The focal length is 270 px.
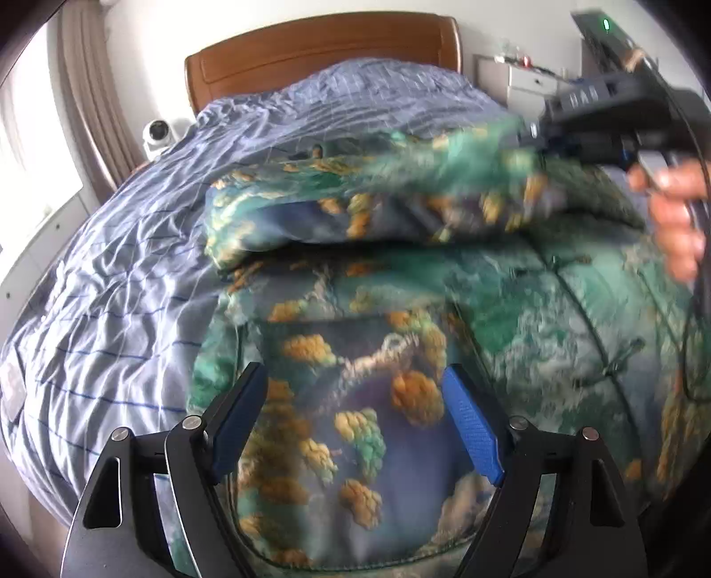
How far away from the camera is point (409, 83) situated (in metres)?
1.083

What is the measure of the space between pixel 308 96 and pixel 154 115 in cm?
134.7

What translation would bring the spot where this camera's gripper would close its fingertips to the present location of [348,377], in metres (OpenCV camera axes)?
(-0.003, 0.010, 0.017)

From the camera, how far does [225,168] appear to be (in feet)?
1.339

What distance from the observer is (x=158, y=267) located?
0.280 metres

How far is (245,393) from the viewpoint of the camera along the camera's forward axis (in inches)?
3.65

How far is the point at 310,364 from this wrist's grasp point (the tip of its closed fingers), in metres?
0.036

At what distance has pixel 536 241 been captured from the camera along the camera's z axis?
0.708 feet

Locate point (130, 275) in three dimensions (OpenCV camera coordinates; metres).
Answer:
(-0.303, -0.028, 0.283)

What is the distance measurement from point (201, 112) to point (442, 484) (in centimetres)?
176.9

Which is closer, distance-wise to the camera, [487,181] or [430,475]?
[430,475]

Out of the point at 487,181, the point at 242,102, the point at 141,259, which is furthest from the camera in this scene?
the point at 242,102

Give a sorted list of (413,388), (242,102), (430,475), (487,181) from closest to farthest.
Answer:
1. (430,475)
2. (413,388)
3. (487,181)
4. (242,102)

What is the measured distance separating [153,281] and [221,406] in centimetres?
27.2

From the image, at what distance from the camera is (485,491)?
100 millimetres

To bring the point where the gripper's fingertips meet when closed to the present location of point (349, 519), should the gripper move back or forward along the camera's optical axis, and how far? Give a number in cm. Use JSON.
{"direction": "back", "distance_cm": 2.9}

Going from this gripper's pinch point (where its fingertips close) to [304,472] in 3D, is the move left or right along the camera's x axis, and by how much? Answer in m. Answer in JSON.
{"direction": "left", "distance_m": 0.025}

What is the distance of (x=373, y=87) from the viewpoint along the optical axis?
1079 mm

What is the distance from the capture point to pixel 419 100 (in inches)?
37.76

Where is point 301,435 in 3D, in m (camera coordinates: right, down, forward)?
(-0.028, 0.072, 0.130)

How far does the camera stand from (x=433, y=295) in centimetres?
18.5

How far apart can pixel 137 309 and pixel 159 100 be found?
2168 millimetres

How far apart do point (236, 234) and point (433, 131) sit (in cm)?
57.4

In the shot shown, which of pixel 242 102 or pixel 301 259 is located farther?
pixel 242 102

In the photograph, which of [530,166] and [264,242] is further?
[264,242]

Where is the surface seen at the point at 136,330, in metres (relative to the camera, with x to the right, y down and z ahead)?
(-0.226, 0.035, 0.220)

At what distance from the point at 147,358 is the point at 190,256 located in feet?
0.425
